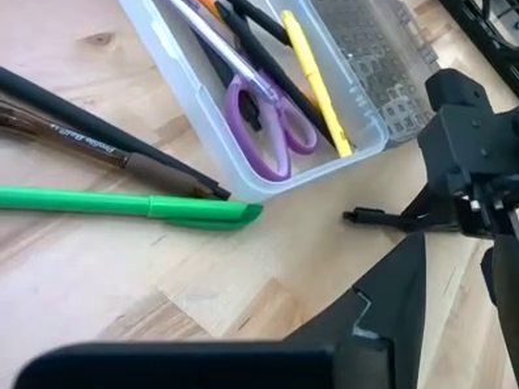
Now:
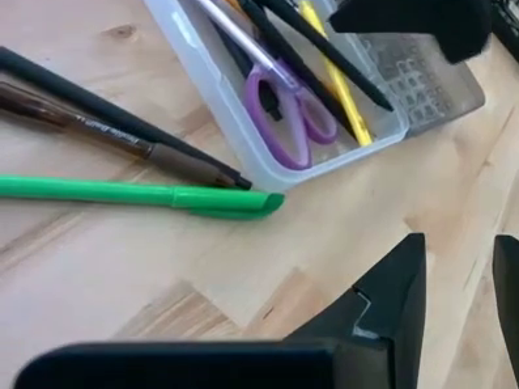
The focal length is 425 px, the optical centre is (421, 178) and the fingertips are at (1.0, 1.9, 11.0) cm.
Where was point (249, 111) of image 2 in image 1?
[228, 122]
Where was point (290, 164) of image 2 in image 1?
[270, 175]
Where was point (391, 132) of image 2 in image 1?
[371, 143]
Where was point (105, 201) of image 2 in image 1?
[79, 211]
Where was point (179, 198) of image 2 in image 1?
[155, 208]
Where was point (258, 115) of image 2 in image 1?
[237, 126]
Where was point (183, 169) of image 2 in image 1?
[160, 179]
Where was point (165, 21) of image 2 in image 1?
[144, 30]
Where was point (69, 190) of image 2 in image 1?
[43, 199]
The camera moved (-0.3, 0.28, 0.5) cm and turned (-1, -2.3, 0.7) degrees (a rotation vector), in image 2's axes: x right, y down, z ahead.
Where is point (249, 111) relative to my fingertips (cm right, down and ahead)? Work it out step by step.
In image 1: (228, 122)
Lens distortion: small
Corrected for the turn = (228, 122) rotated by (1, 2.3, -0.7) degrees = (247, 118)
Disparity in y = 118 - 111 = 7 px, too small to triangulate
Estimated depth ≈ 27.2 cm
Right of the camera = (x - centre x) * depth / focal length = (249 - 421) * 27.2 / 425 = -11.0 cm
Down from the camera = (y - centre y) * depth / focal length = (111 - 178) * 27.2 / 425 = -4.3 cm
Offset = (right, down, depth) - fingertips = (-11.0, -4.3, 27.2) - (1.0, 1.9, 11.0) = (-12.0, -6.2, 16.2) cm
Would closing now pinch that exact spot? no
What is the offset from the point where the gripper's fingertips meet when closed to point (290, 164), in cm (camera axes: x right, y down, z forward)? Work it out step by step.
In image 1: (270, 175)
Lens distortion: small
Corrected for the turn = (270, 175) rotated by (1, 2.3, -0.7) degrees = (289, 169)
Disparity in y = 169 - 164 = 5 px, too small to triangulate
Estimated depth ≈ 26.8 cm
Right of the camera = (x - centre x) * depth / focal length = (290 - 421) * 26.8 / 425 = -8.3 cm
Down from the camera = (y - centre y) * depth / focal length = (164 - 178) * 26.8 / 425 = -0.9 cm
Offset = (right, down, depth) - fingertips = (-8.3, -0.9, 26.8) - (1.0, 1.9, 11.0) = (-9.3, -2.8, 15.8) cm
Would closing now pinch that exact spot? no
